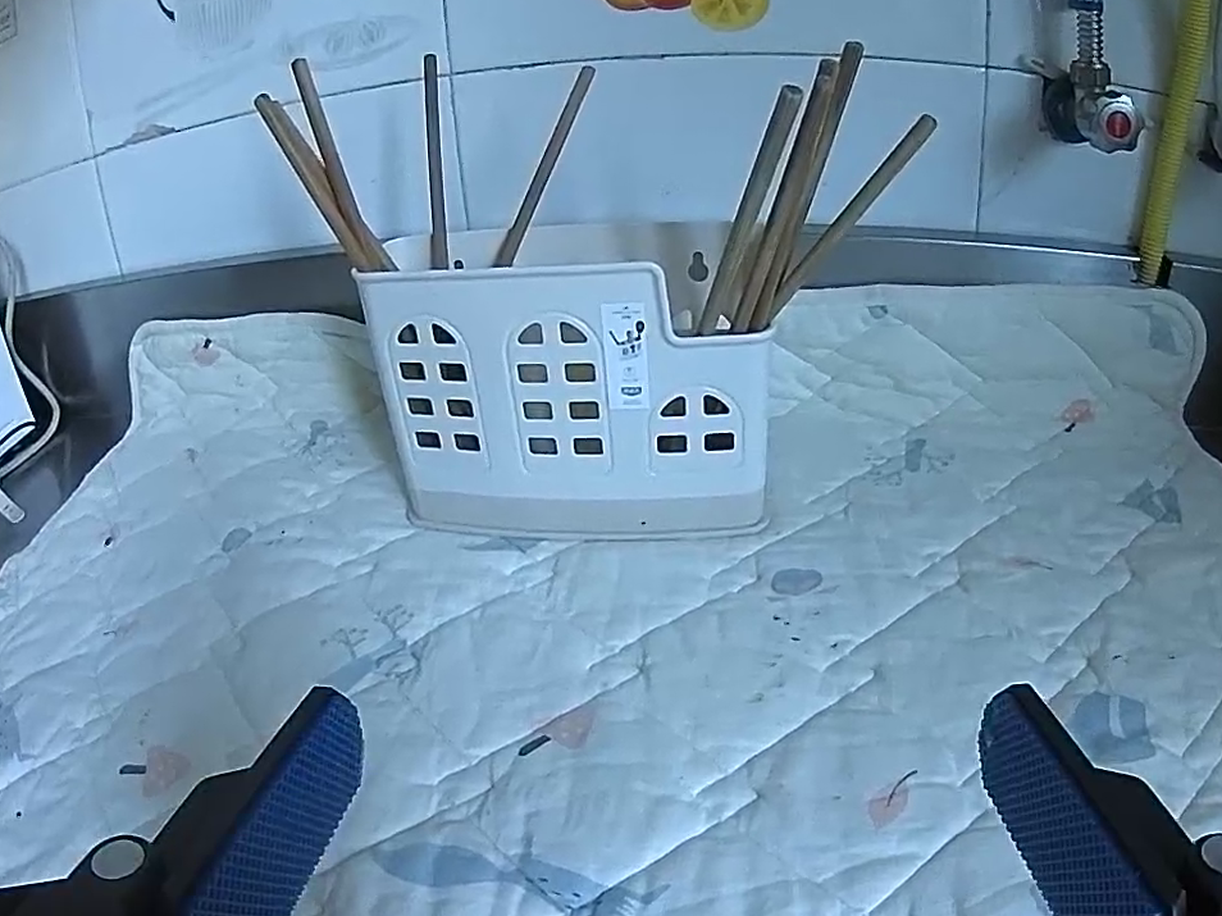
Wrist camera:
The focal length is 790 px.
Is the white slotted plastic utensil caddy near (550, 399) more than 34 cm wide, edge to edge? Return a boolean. false
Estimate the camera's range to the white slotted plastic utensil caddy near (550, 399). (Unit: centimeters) It's about 36 cm away.
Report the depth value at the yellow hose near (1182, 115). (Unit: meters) About 0.37 m.
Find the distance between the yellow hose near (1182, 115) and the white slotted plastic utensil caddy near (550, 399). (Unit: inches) Straight line: 17 in.
